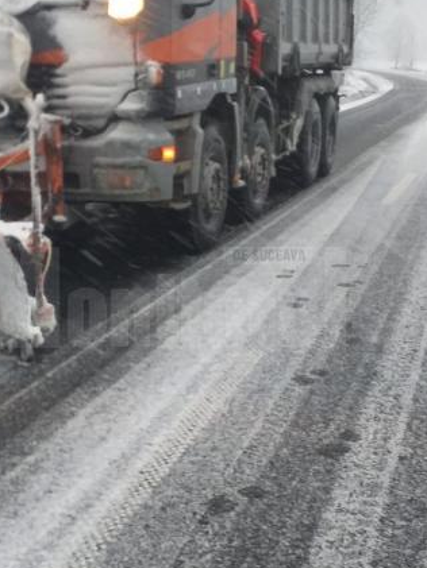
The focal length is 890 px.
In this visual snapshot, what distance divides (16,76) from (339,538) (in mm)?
3405

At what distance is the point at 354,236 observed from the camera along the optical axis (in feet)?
23.8

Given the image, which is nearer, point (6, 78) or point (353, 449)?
point (353, 449)

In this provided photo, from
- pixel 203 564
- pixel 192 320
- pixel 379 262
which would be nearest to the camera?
pixel 203 564

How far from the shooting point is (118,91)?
5.30 m

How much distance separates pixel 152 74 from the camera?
208 inches

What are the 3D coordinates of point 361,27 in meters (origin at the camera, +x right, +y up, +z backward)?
(11.83, 20.60, -72.75)

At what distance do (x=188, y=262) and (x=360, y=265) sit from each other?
47.1 inches

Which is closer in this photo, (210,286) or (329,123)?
(210,286)

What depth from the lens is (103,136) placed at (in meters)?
5.38

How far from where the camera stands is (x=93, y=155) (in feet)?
17.6

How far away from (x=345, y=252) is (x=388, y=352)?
226cm

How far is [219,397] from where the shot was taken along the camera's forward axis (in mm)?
3831

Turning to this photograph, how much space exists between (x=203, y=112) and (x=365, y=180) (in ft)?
14.8

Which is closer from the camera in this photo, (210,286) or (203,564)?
(203,564)

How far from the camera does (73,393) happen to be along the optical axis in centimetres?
384

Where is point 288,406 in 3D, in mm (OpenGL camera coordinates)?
(314, -518, -3771)

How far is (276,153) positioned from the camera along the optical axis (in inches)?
356

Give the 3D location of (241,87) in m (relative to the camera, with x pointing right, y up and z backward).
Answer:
(0.22, 1.61, -7.32)

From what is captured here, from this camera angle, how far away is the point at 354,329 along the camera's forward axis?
4827 mm

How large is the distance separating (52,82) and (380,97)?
2494 centimetres

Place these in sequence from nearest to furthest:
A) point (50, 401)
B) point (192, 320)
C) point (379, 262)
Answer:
point (50, 401) → point (192, 320) → point (379, 262)

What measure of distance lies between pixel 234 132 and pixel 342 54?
4.90 m
